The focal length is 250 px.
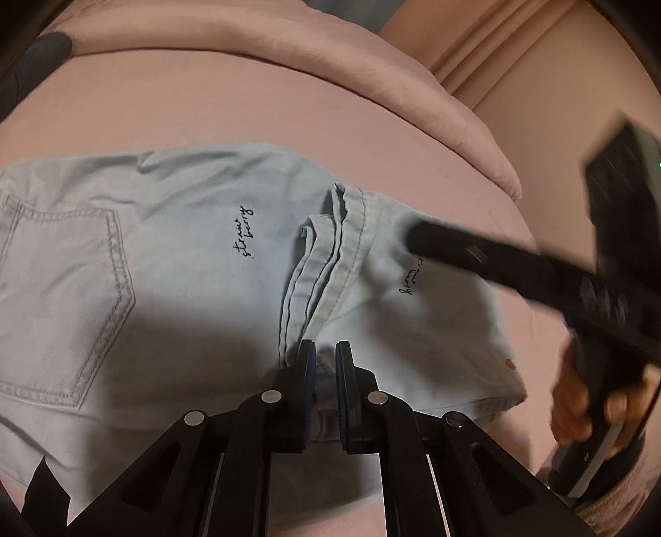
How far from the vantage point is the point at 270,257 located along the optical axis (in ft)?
0.443

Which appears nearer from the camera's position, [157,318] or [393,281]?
[157,318]

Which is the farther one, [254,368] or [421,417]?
[254,368]

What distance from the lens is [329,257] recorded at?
5.45 inches

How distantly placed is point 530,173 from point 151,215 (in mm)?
1146

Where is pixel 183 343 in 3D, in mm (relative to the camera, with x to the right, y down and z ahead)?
(-66, 30, 100)

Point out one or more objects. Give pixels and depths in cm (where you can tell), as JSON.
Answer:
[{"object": "pink bed", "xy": [207, 103]}, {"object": "pants", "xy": [174, 264], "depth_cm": 11.3}, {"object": "hem", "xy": [350, 249], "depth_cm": 13.9}]

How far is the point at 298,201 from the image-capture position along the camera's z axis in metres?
0.157

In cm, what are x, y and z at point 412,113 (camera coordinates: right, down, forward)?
(16.8, -32.7, 41.1)

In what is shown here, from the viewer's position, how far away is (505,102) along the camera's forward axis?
727mm

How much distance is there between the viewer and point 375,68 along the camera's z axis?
12.96 inches

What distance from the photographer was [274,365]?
0.367 feet

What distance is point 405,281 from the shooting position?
0.152m

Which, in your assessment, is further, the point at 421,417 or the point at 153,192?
the point at 153,192

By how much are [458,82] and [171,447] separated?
4.340 feet

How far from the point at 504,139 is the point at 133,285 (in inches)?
49.77

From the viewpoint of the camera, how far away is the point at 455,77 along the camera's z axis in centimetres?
76.0

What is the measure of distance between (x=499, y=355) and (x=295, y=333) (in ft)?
0.480
